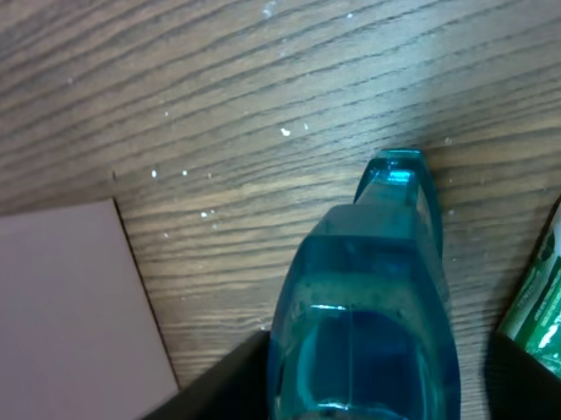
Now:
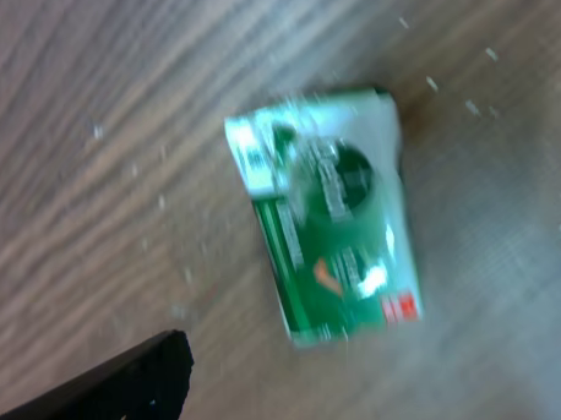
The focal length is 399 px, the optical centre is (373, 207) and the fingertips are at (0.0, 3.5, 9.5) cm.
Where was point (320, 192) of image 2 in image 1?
out of view
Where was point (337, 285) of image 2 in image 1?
out of view
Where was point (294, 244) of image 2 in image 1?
out of view
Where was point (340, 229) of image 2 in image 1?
out of view
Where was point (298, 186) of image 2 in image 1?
out of view
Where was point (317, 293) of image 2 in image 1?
[554, 348]
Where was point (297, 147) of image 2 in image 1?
out of view
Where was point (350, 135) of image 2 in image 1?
out of view
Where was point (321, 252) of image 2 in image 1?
out of view
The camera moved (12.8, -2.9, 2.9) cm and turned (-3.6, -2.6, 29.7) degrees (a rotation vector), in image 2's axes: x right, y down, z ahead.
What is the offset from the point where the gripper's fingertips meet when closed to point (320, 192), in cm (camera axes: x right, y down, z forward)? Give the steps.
In image 1: out of view, so can't triangulate
Depth by eye ≈ 13.4 cm
Right of the camera = (x − centre x) × depth ÷ focal length = (320 − 373) × 13.4 ÷ 399 = -1.8 cm
Down from the camera = (y − centre y) × depth ÷ focal length = (192 − 207) × 13.4 ÷ 399 = -0.5 cm
Offset = (right, down, depth) − fingertips = (-1.8, -0.5, 13.4) − (0.0, 3.5, 9.5) = (-1.8, -4.0, 3.9) cm
Between the fingers? no
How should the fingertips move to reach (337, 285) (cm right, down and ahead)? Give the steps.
In image 1: out of view, so can't triangulate
Depth by eye ≈ 14.7 cm
Right of the camera = (x − centre x) × depth ÷ focal length = (337 − 373) × 14.7 ÷ 399 = -1.3 cm
Down from the camera = (y − centre y) × depth ÷ focal length = (285 − 207) × 14.7 ÷ 399 = 2.9 cm
Offset = (right, down, depth) − fingertips = (-1.3, 2.9, 14.7) − (0.0, 3.5, 9.5) = (-1.3, -0.6, 5.2) cm
Between the fingers? no
